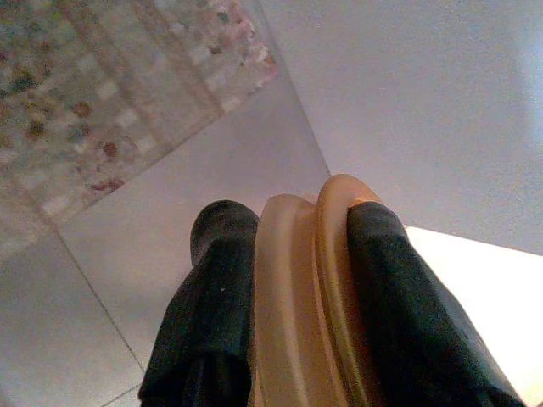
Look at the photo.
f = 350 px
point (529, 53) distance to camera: 0.26 metres.
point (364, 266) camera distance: 0.07 metres.
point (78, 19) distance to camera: 0.55 metres.
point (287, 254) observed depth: 0.07 metres.
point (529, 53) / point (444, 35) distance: 0.08 metres.
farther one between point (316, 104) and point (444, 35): Point (316, 104).
